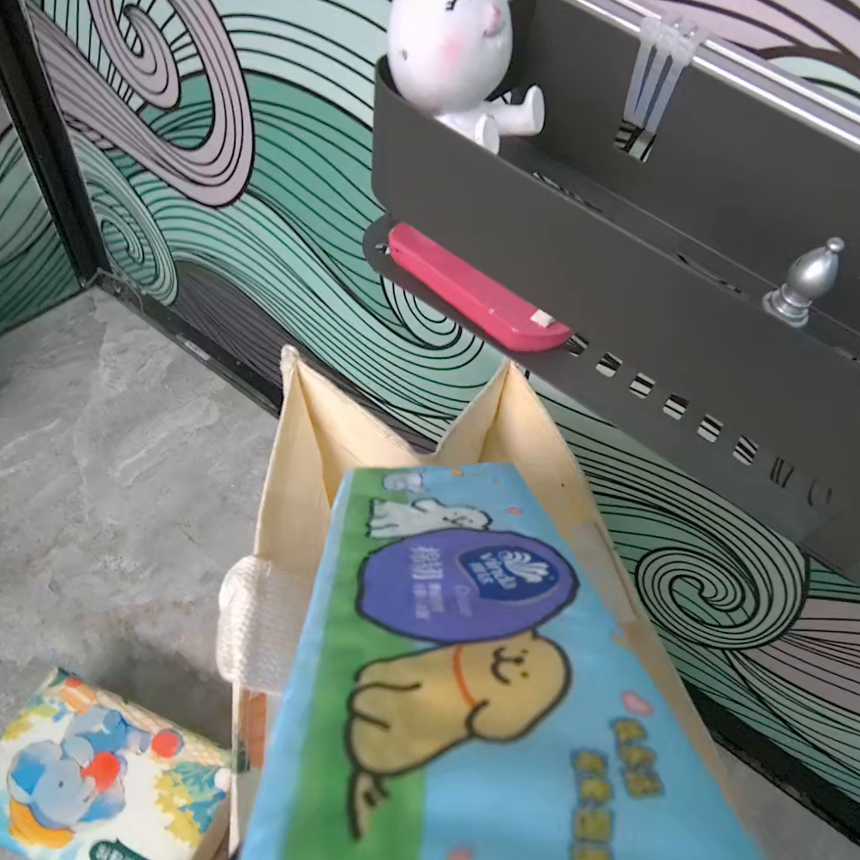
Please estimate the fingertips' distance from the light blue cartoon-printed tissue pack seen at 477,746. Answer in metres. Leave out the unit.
0.024
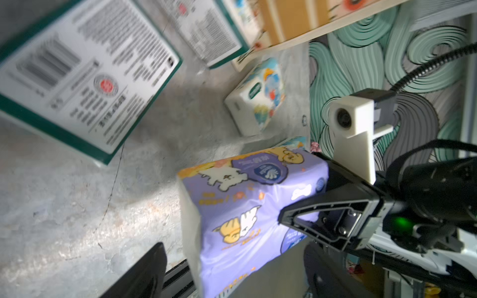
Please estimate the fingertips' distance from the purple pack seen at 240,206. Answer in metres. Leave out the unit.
0.027
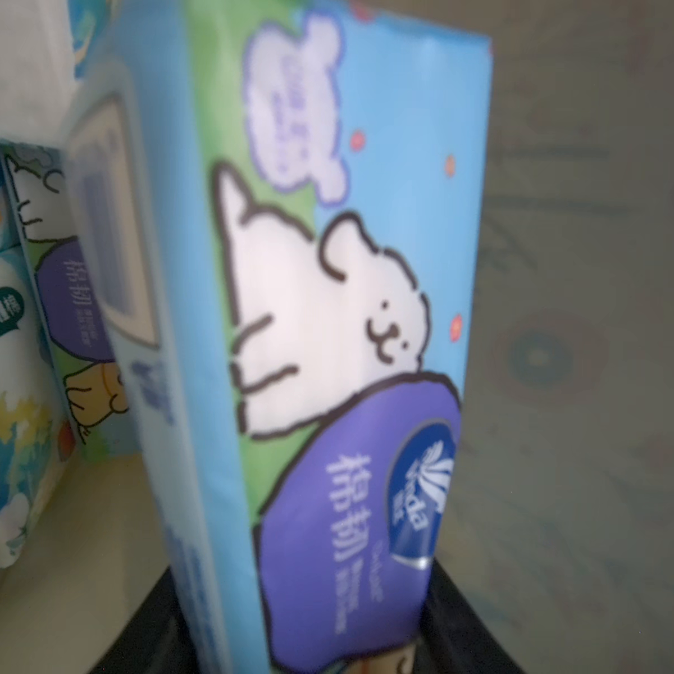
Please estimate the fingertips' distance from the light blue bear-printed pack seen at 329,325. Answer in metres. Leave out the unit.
0.066
